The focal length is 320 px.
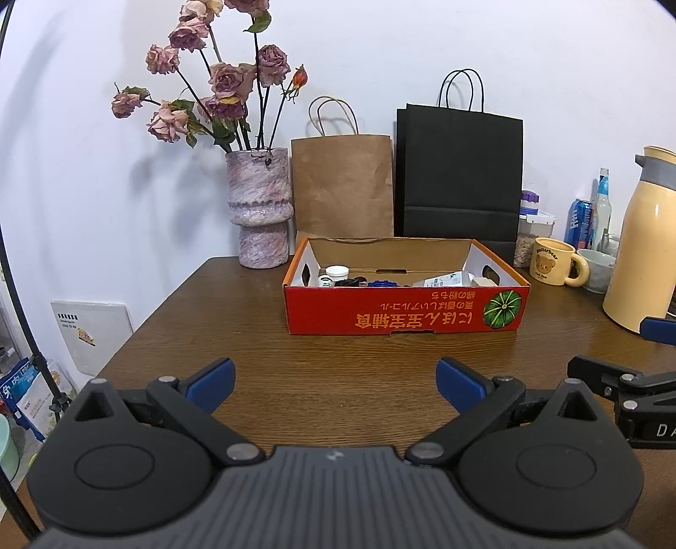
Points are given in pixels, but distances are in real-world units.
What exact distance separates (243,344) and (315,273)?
8.53 inches

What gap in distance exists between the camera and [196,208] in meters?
0.710

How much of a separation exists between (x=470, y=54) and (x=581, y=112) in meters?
0.360

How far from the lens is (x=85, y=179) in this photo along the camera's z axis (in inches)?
26.34

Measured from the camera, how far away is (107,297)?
819 mm

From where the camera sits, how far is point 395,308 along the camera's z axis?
390 mm

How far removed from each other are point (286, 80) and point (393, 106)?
0.800 ft

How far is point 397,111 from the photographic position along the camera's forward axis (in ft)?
1.940

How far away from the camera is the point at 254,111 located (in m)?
0.616

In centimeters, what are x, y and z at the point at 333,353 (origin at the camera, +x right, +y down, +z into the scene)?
(-0.4, 8.6, 37.7)

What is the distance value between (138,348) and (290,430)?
0.263 meters

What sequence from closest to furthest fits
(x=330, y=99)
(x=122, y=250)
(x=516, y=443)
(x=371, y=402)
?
(x=516, y=443) < (x=371, y=402) < (x=330, y=99) < (x=122, y=250)

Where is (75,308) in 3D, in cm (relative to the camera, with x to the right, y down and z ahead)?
(-91.9, 9.1, 82.7)

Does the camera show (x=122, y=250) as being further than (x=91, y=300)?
No

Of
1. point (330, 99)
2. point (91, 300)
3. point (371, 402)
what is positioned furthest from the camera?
point (91, 300)

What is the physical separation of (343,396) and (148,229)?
0.715 m

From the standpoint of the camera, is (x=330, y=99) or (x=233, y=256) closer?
(x=330, y=99)

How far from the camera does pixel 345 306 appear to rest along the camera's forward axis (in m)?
0.390

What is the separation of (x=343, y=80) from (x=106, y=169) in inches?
26.40

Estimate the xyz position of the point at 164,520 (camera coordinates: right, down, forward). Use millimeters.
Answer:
(-28, 39, 35)

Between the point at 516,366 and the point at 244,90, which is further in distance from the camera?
the point at 244,90

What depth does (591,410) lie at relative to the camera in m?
0.065

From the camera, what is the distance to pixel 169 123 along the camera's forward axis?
429mm
